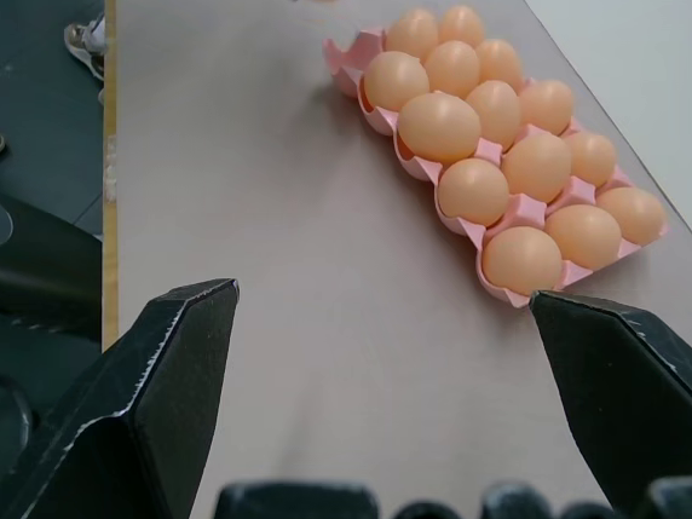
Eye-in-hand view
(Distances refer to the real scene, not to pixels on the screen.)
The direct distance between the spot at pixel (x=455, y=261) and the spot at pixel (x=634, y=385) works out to 21 cm.
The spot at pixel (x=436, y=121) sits 27 cm from the camera.
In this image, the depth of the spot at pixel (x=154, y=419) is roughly 6 cm.
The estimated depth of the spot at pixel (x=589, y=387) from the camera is 8 cm.
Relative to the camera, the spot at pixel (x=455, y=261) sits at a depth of 28 cm.
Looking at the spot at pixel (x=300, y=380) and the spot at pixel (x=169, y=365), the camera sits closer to the spot at pixel (x=169, y=365).
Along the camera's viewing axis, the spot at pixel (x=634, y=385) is 7 cm out.
